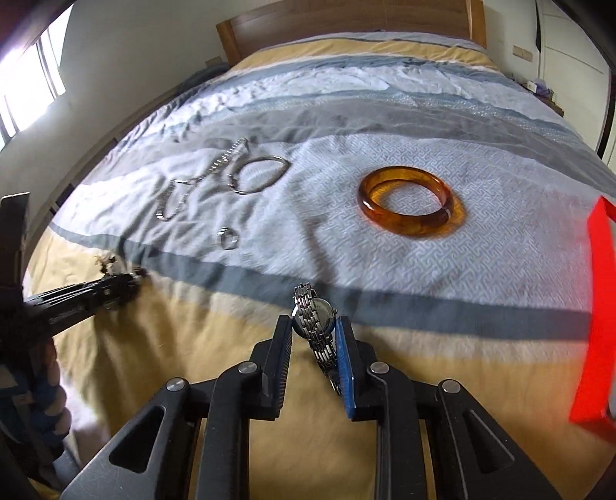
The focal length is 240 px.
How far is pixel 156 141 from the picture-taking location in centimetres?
49.4

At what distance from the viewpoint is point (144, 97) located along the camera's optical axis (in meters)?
1.103

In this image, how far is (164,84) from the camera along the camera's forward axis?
1.201 m

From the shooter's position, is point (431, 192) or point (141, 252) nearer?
point (431, 192)

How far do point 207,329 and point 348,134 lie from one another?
0.793ft

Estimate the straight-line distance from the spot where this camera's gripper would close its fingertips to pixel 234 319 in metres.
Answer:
0.055

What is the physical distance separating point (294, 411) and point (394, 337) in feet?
0.216

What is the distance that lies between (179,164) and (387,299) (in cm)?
35.4

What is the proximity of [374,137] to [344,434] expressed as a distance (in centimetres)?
26.2

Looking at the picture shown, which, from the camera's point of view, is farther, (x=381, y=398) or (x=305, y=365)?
(x=305, y=365)

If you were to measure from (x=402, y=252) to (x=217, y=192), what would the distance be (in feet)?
0.644

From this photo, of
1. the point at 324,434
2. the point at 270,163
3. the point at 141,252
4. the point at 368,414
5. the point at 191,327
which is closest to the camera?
the point at 368,414

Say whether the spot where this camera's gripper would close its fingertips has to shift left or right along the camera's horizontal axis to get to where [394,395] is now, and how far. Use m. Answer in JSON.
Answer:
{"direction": "right", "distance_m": 0.022}

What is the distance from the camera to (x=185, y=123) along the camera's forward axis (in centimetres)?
51.1

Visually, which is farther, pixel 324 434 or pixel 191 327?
pixel 191 327

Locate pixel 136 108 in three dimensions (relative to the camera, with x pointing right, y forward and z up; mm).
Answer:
(-1276, 1078, 1105)

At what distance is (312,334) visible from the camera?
0.104m

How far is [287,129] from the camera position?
0.289 metres

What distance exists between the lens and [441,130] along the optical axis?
0.219 meters

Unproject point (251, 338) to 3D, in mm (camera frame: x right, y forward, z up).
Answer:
(-38, 136, -46)

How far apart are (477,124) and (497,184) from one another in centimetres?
14.8

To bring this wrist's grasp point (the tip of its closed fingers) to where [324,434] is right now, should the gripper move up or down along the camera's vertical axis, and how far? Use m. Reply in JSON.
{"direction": "down", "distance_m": 0.048}

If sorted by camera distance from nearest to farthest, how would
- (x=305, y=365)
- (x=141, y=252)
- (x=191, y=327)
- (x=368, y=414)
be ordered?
(x=368, y=414)
(x=305, y=365)
(x=191, y=327)
(x=141, y=252)

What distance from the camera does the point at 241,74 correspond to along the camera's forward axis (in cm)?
90.6

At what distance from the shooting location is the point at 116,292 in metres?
0.162

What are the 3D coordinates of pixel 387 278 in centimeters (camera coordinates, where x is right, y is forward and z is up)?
(4.4, 13.8, -1.0)

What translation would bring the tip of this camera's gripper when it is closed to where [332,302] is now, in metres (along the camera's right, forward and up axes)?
(0.010, 0.009, 0.013)
